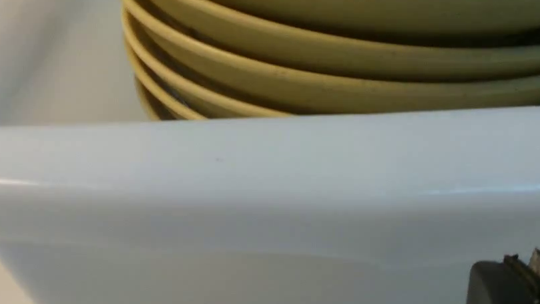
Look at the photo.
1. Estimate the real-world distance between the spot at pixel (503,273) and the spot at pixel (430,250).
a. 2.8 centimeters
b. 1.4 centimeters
b.
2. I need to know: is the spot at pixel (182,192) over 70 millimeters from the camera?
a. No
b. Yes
b.
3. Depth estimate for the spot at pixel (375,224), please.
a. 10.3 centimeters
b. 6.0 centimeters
a.
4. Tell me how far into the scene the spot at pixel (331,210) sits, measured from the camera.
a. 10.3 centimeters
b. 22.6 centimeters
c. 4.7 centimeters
a.
